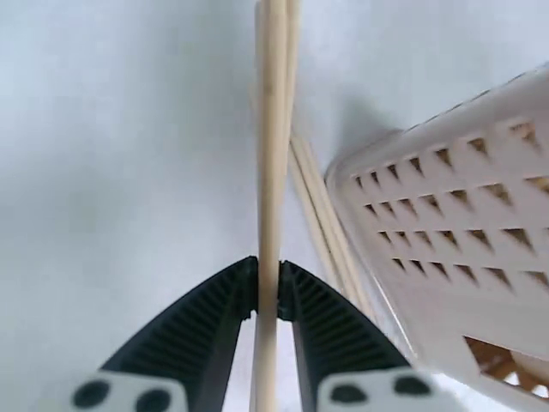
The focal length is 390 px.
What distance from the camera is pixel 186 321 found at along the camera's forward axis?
98mm

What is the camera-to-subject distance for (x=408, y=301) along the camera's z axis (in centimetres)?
20.9

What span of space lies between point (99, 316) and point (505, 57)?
29.5 cm

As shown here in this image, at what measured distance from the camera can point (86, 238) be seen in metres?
0.19

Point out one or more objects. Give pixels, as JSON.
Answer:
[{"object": "held chopstick", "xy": [272, 129]}]

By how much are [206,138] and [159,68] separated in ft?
0.14

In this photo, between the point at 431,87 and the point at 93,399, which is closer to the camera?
the point at 93,399

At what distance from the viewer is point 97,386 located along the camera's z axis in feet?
0.24

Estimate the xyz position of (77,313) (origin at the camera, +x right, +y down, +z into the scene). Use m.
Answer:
(-0.097, 0.051, 0.185)

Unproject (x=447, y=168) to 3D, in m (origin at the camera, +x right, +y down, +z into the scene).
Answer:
(0.058, -0.013, 0.138)

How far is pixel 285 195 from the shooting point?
21.6 centimetres

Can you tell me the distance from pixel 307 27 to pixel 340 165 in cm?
8.0

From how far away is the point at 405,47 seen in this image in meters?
0.24

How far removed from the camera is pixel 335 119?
8.85 inches

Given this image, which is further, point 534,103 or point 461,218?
point 461,218

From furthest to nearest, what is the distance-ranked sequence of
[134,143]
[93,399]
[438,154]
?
1. [134,143]
2. [438,154]
3. [93,399]

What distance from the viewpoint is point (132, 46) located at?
193 millimetres

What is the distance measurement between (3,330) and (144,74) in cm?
13.7
